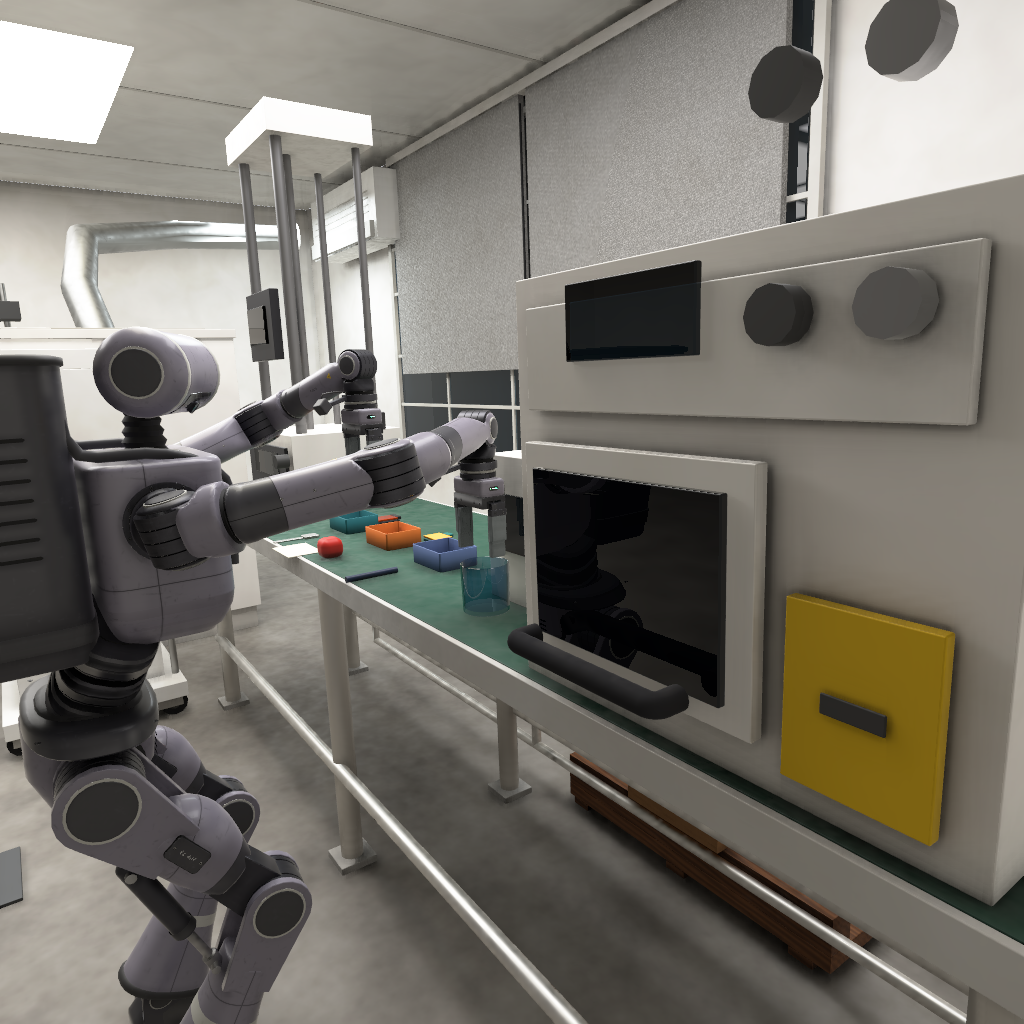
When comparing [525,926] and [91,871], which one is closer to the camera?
[525,926]

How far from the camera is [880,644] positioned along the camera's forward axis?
23.55 inches

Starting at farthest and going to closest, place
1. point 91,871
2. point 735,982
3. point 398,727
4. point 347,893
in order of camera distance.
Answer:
point 398,727
point 91,871
point 347,893
point 735,982

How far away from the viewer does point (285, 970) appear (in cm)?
160.5

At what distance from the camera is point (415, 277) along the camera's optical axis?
5.607 m

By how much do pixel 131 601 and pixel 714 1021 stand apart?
1.357 metres

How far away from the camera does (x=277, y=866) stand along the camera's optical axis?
1243 millimetres

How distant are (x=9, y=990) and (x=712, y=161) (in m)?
3.692

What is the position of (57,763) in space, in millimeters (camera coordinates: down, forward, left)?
(383, 1105, 692)

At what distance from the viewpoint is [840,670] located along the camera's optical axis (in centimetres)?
63.1

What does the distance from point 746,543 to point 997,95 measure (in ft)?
8.703

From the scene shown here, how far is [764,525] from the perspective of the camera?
68.3cm

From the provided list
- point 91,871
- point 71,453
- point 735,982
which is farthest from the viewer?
point 91,871

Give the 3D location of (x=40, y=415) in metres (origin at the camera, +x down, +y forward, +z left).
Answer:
(-0.126, 0.950, 0.617)

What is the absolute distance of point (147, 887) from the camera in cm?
112.1

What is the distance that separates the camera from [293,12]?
3452mm

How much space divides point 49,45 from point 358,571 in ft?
12.448

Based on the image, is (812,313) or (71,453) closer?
(812,313)

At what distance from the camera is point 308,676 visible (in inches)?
125.75

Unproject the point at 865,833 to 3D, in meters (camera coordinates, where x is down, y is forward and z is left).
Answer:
(0.291, 0.657, -0.320)

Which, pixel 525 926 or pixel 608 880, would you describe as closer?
pixel 525 926

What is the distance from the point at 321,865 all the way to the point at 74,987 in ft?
1.906

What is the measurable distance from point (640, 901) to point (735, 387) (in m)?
1.527
